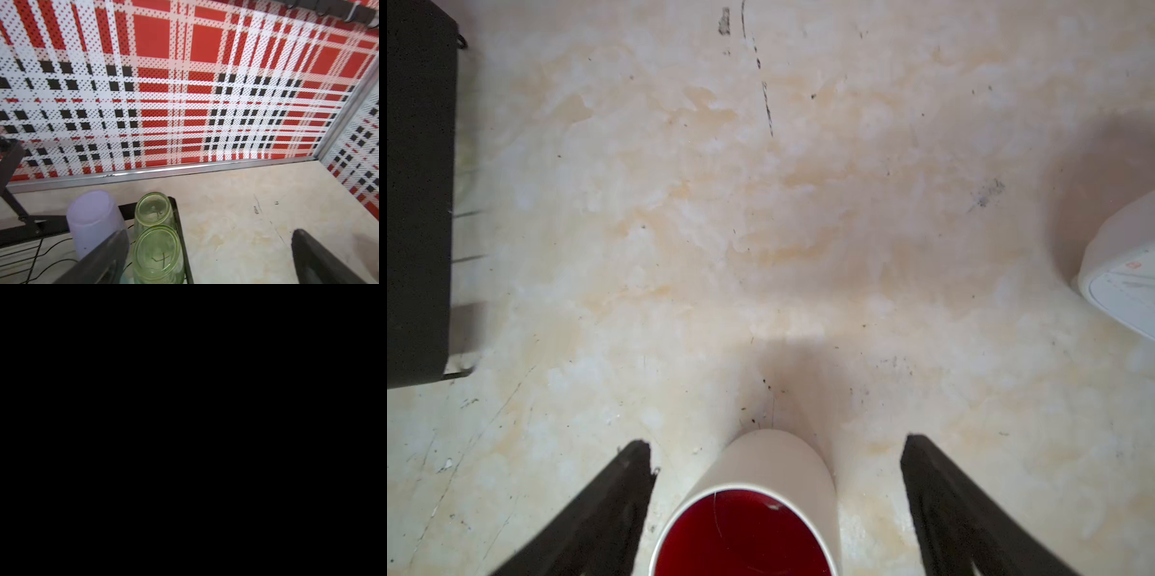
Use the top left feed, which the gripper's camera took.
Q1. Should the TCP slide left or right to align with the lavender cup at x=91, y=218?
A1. Left

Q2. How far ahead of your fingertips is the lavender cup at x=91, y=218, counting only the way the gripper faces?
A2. ~0.111m

